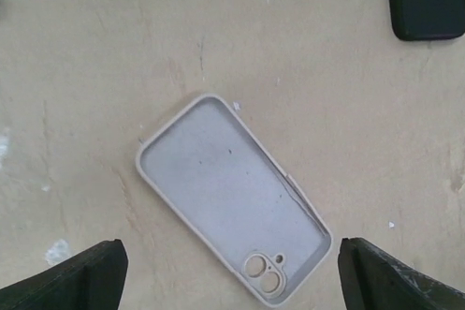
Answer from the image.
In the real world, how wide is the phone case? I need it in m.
0.077 m

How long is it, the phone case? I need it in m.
0.154 m

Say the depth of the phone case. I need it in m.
0.288 m

